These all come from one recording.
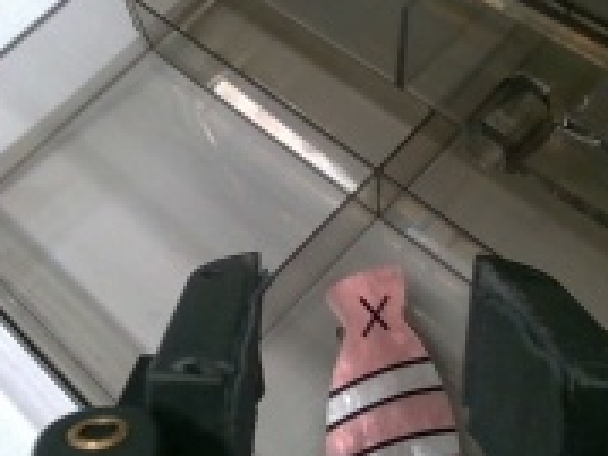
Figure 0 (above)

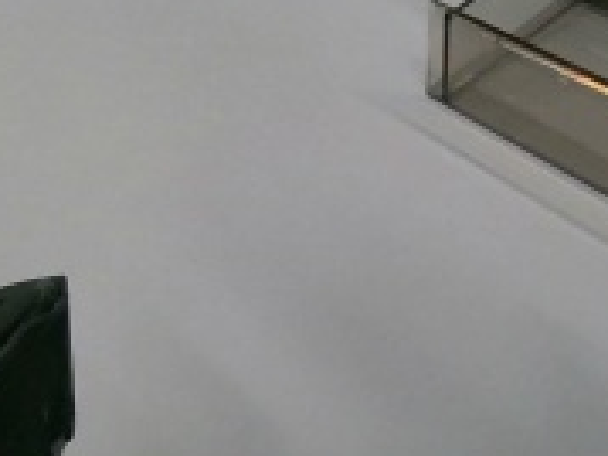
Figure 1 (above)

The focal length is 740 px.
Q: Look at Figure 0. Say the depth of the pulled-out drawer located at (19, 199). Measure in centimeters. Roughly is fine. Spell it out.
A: seventeen centimetres
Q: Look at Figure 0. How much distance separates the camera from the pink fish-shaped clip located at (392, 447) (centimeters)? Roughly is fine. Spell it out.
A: eleven centimetres
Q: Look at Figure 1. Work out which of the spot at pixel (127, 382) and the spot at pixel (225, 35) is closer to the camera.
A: the spot at pixel (127, 382)
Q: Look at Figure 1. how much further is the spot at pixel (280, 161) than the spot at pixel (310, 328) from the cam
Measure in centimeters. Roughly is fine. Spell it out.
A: four centimetres
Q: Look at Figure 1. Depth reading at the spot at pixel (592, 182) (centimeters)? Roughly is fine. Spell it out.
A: eighteen centimetres
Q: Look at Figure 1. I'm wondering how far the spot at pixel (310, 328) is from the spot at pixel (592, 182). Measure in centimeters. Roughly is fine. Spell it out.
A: eight centimetres
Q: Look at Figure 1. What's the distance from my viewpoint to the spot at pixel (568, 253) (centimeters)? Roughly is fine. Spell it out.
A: seventeen centimetres
